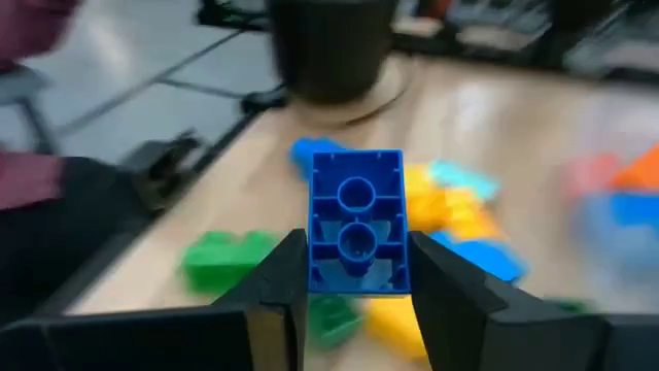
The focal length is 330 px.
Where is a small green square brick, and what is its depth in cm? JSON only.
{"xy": [220, 258], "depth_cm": 21.9}
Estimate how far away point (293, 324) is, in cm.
6.9
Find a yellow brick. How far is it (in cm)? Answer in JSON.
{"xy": [389, 317], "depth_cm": 19.8}
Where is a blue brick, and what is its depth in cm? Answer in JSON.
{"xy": [357, 220], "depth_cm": 9.8}
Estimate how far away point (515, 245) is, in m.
0.27
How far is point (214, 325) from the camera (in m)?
0.04
